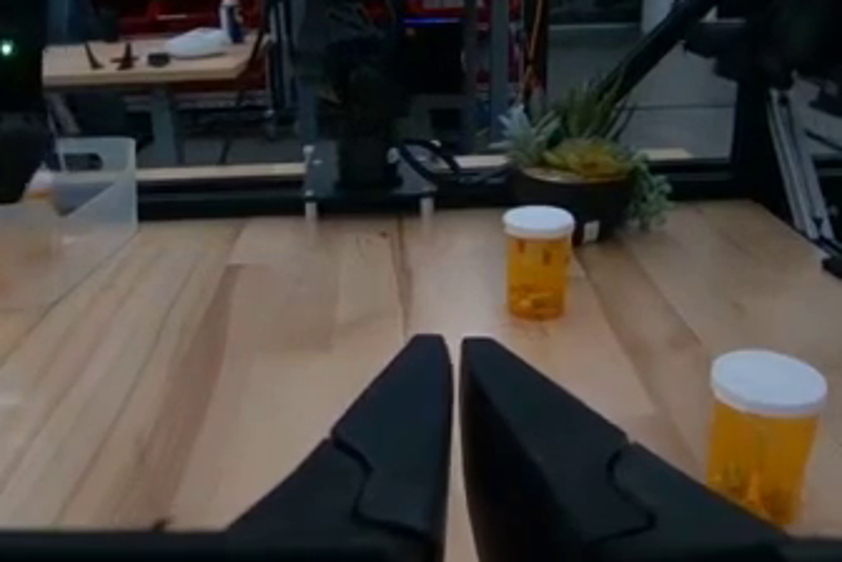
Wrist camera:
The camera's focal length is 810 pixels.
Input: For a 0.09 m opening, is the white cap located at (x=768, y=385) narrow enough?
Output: yes
